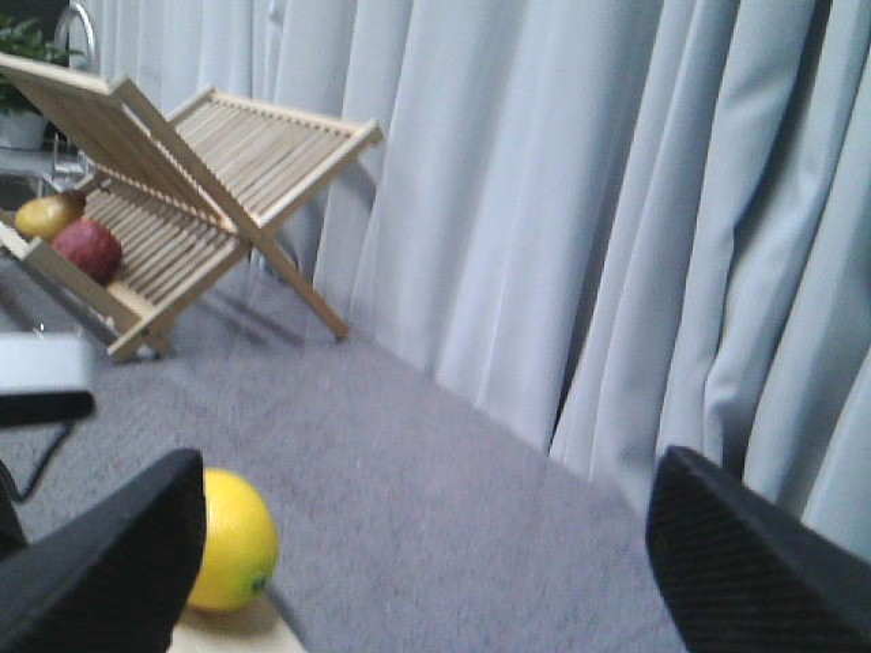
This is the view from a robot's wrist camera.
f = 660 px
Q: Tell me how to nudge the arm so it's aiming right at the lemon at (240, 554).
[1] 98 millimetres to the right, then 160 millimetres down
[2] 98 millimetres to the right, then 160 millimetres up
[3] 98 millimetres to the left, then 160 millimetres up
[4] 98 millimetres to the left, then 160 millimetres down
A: 4
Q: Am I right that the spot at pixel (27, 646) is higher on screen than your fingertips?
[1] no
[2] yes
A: 1
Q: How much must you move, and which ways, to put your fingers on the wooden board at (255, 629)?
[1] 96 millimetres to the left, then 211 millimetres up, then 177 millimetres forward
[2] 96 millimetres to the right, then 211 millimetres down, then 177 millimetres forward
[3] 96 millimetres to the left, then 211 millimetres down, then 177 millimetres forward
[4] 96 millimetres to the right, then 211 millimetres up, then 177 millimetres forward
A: 3
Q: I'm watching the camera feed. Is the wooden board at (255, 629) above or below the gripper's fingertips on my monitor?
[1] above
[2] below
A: 2
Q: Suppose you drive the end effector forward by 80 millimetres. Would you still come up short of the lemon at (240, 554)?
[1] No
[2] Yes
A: 2
